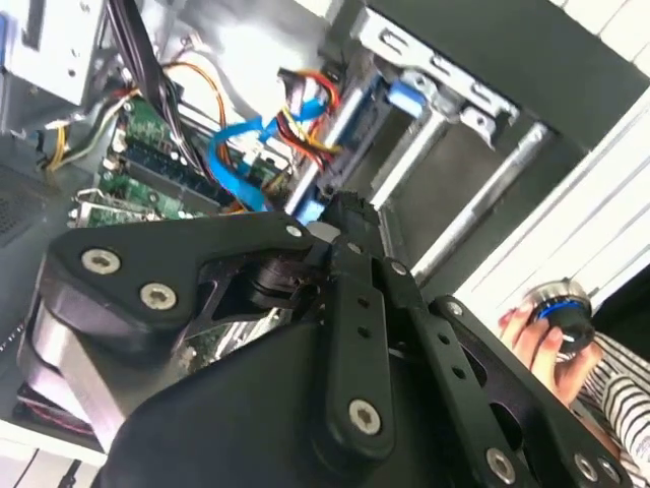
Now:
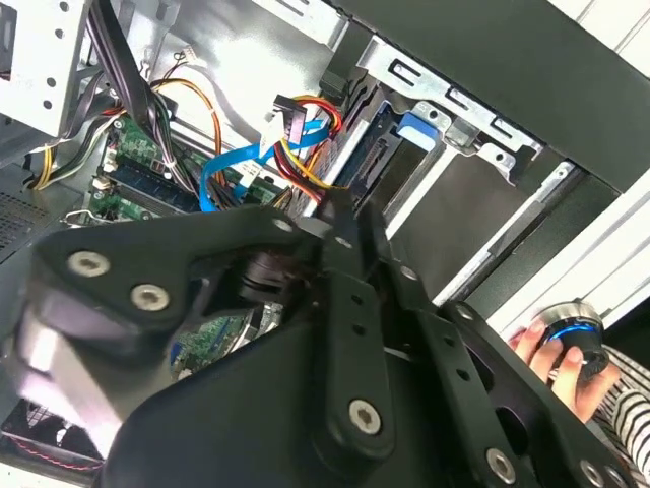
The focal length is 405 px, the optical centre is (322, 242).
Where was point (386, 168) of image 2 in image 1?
[378, 134]
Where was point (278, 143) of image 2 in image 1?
[280, 113]
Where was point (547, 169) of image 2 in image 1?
[523, 131]
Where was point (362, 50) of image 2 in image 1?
[355, 20]
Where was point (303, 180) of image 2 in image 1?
[304, 144]
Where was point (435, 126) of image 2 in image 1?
[422, 93]
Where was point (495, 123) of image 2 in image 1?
[474, 88]
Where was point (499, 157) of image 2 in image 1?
[480, 121]
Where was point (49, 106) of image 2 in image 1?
[73, 74]
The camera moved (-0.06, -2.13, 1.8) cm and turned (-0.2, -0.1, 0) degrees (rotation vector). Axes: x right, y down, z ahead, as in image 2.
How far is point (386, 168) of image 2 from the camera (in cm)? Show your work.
Match in image 1: (378, 134)
Lens distortion: small
Without the rotation = (378, 134) rotated by (0.2, 0.1, 0) degrees = (379, 132)
Parallax in y = 132 - 168 = -36 px
Pixels from centre = 132 - 242 = -110 px
Depth = (focal length · move down - pixels from centre · move ahead) / parallax = (405 · (-2.13) - (-110) · 1.8) / (-36) = (-862.65 - (-198)) / (-36) = -664.65 / (-36) = 18.5 cm
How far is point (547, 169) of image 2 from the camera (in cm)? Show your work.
Match in image 1: (523, 131)
Lens distortion: small
Without the rotation = (523, 131) rotated by (0.2, 0.1, 0) degrees = (524, 129)
Parallax in y = 129 - 169 = -40 px
Pixels from centre = 129 - 242 = -113 px
Depth = (focal length · move down - pixels from centre · move ahead) / parallax = (405 · (-2.13) - (-113) · 1.8) / (-40) = (-862.65 - (-203.4)) / (-40) = -659.25 / (-40) = 16.5 cm
